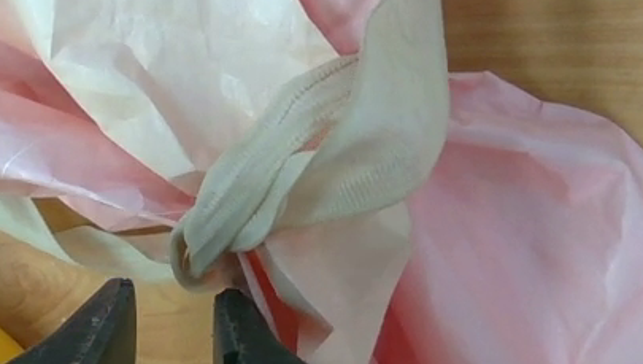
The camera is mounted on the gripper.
How far does point (542, 135) lie from the point of view of this shot?
(A) 0.336 metres
(B) 0.157 metres
(C) 0.230 metres
(D) 0.490 metres
(B) 0.157 metres
Which is further off, point (399, 72) or point (431, 361)?
(A) point (399, 72)
(B) point (431, 361)
(B) point (431, 361)
Report the point-to-point distance between the ribbon knot at (280, 178) and point (391, 285).
(A) 0.018 metres
(B) 0.034 metres
(C) 0.009 metres
(D) 0.066 metres
(B) 0.034 metres
If you stretched a string from point (431, 361) straight to point (542, 135), how long would it be?
(A) 0.057 metres
(B) 0.113 metres
(A) 0.057 metres
Estimate how far from the lens the ribbon knot at (280, 178) is.
(A) 0.256 metres
(B) 0.123 metres
(C) 0.059 metres
(B) 0.123 metres
Estimate, in the real 3D scene, the distance from point (399, 72) to point (3, 280).
(A) 0.629 metres
(B) 0.173 metres
(C) 0.330 metres
(B) 0.173 metres
